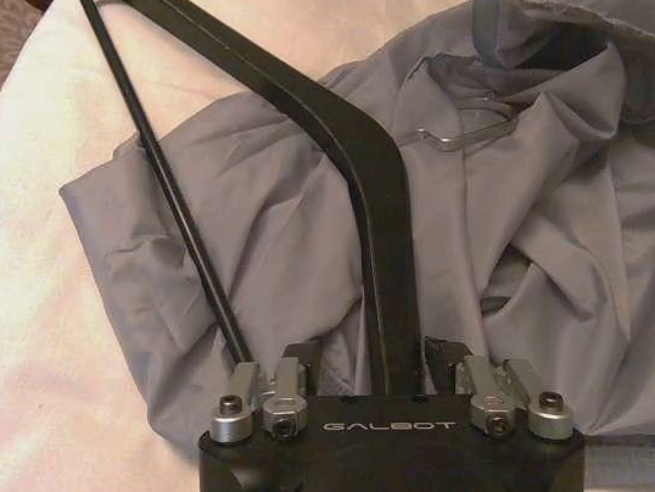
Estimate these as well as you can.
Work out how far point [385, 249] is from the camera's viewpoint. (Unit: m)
That's 0.221 meters.
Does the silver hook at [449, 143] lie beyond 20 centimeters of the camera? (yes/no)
yes
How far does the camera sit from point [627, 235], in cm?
About 28.8 centimeters.
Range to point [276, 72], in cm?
It's about 27.1 centimeters away.
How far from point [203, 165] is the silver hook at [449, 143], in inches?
Looks like 5.3 inches.
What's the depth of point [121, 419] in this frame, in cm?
20.3 centimeters from the camera.
